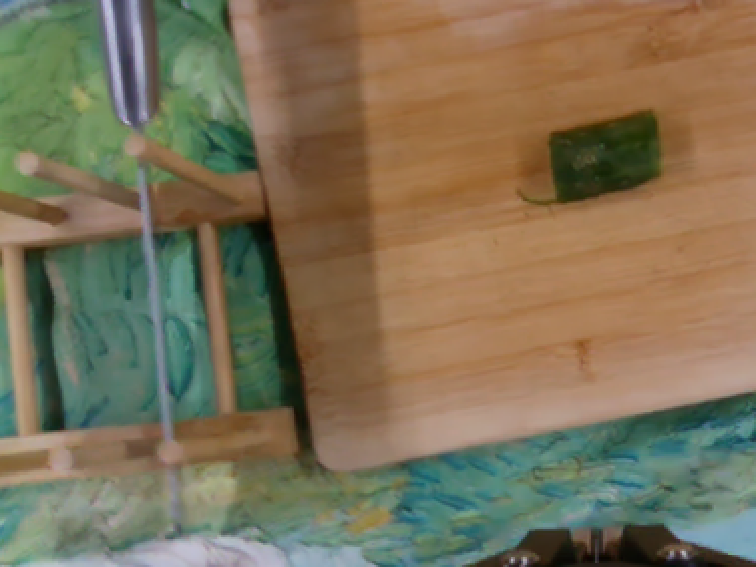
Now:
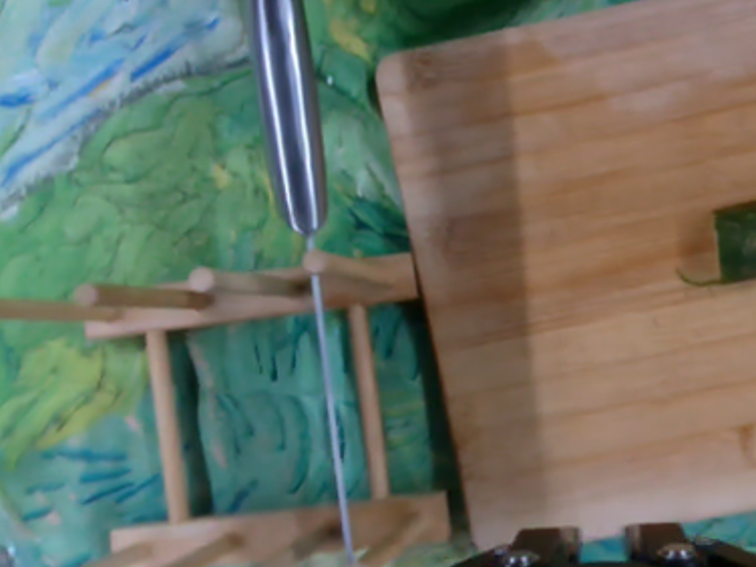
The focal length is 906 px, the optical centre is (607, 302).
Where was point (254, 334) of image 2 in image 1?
[110, 254]
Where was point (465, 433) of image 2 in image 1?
[308, 346]
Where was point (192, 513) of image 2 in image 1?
[42, 429]
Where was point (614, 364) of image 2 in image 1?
[454, 280]
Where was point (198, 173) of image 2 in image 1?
[60, 97]
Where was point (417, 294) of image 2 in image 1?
[264, 211]
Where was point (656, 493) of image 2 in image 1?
[493, 405]
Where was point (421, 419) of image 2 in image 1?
[268, 336]
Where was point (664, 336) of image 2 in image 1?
[503, 253]
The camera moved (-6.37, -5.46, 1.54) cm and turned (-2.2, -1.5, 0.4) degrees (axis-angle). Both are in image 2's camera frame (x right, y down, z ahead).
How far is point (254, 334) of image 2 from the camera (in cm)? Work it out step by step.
Match in image 1: (110, 254)
Lens distortion: small
Without the rotation = (110, 254) rotated by (2.2, 1.5, -0.4) degrees = (139, 223)
Shift in x = 139 − 254 = -115 px
Pixels from centre = 139 − 607 = -468 px
Depth = (focal length × move right − pixels from centre × move ahead) / shift = (906 × (-6.37) − (-468) × 1.54) / (-115) = (-5771.22 − (-720.72)) / (-115) = -5050.5 / (-115) = 43.9 cm
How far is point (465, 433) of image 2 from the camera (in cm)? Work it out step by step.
Match in image 1: (308, 346)
Lens distortion: small
Without the rotation = (308, 346) rotated by (2.2, 1.5, -0.4) degrees = (335, 313)
Shift in x = 335 − 465 = -130 px
Pixels from centre = 335 − 607 = -272 px
Depth = (focal length × move right − pixels from centre × move ahead) / shift = (906 × (-6.37) − (-272) × 1.54) / (-130) = (-5771.22 − (-418.88)) / (-130) = -5352.34 / (-130) = 41.2 cm
